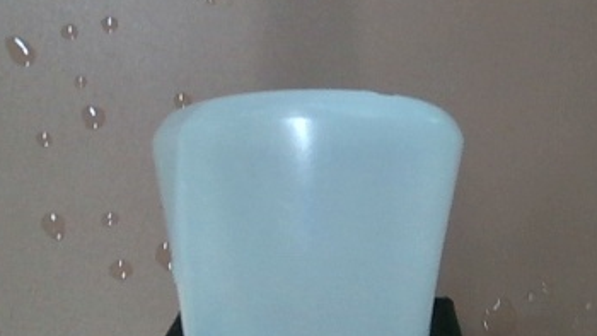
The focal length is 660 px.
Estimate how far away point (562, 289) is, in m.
0.417
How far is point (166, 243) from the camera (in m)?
0.368
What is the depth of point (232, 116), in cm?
13.2
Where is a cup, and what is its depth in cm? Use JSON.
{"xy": [307, 200], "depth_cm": 12.6}
